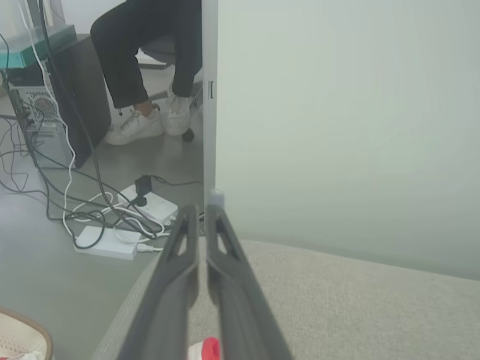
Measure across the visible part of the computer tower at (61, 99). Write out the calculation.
Actual span ≈ 43.6 cm
Endpoints: (47, 59), (84, 162)
Apparent span = √((84 − 47)² + (162 − 59)²) = 109 px
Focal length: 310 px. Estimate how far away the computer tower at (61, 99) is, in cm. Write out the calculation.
Depth = focal length × actual span / apparent span = 310 × 43.6 / 109 = 124.0 cm
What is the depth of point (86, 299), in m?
0.800
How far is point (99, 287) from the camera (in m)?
0.829
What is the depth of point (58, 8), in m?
2.725
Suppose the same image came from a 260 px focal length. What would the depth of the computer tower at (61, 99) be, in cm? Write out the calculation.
Depth = focal length × actual span / apparent span = 260 × 43.6 / 109 = 104.0 cm
